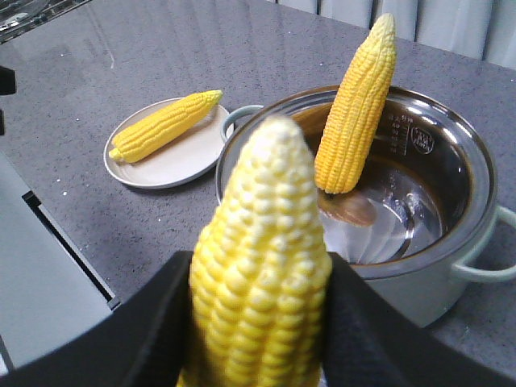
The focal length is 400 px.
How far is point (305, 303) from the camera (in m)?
0.09
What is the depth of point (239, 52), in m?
0.78
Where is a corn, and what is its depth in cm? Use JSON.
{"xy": [348, 135], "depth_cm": 39.6}
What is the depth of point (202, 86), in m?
0.72
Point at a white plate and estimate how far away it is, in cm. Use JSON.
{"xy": [192, 153], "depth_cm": 59.6}
